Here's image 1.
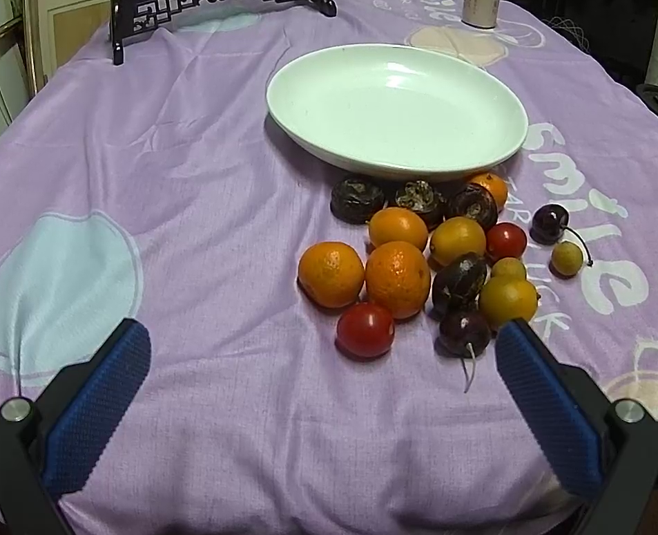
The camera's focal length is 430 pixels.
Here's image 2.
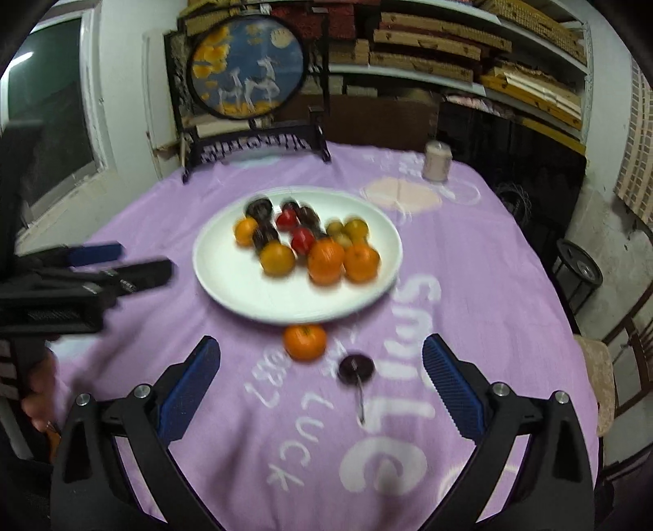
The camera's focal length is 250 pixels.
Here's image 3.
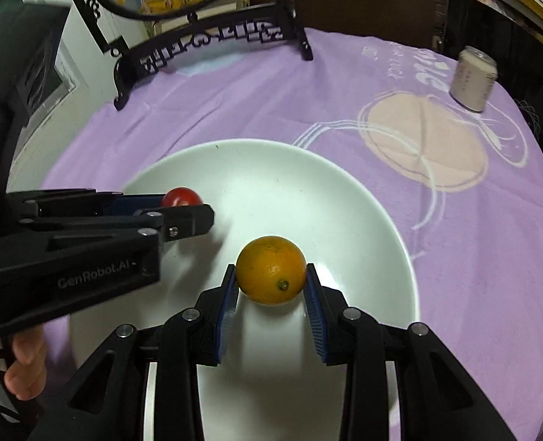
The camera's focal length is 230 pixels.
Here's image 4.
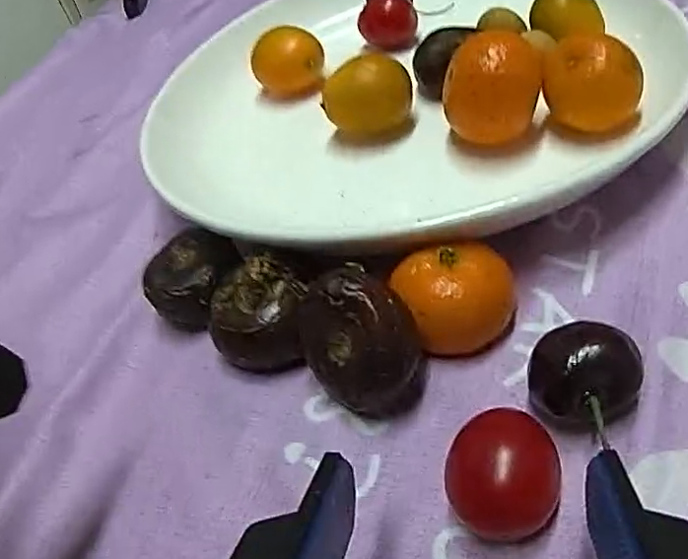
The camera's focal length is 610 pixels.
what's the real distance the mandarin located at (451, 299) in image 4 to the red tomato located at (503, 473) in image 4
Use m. Approximately 0.056 m.
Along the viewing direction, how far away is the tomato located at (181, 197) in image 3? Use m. Approximately 0.136 m.
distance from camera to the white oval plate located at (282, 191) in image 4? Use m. Approximately 0.254 m.
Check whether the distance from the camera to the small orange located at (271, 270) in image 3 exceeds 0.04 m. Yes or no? Yes.
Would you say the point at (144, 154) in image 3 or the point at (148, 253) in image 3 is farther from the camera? The point at (144, 154) in image 3.
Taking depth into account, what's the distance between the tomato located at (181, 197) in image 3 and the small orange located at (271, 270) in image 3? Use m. Approximately 0.075 m.
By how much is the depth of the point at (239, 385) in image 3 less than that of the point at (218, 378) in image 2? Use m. 0.077 m.
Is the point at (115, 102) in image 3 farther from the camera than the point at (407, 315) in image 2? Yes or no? Yes.
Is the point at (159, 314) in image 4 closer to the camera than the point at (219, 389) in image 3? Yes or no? No.
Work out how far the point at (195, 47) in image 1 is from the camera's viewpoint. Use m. Approximately 0.554 m.
